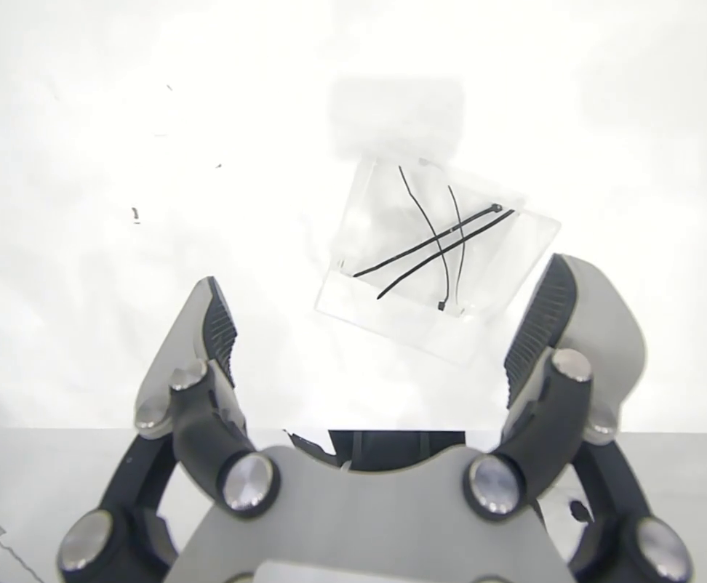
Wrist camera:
Guess how far pixel 449,151 is from the lens.
A) 29.5 centimeters B) 53.9 centimeters C) 16.1 centimeters
Answer:
C) 16.1 centimeters
Could you work out the distance between pixel 449,151 and pixel 149,282?
A) 23.6 centimeters B) 14.0 centimeters
Answer:
A) 23.6 centimeters
Which of pixel 61,241 and pixel 458,272 is at the greater distance from the camera?
A) pixel 61,241 B) pixel 458,272
Answer:
A) pixel 61,241
Tell me how far it is between pixel 61,241 and pixel 219,515.
A) 28.4 centimeters B) 55.7 centimeters C) 109.0 centimeters D) 213.6 centimeters
Answer:
A) 28.4 centimeters
Which is nearest the camera out of pixel 219,515 and pixel 153,323?
A) pixel 153,323 B) pixel 219,515
Answer:
B) pixel 219,515
Which lies at a shorter distance from the camera: pixel 149,282 or pixel 96,480?
A) pixel 96,480 B) pixel 149,282
Answer:
B) pixel 149,282
Between pixel 96,480 and pixel 458,272, what's the distance?
A) 505.7 centimeters B) 249.5 centimeters
Answer:
B) 249.5 centimeters
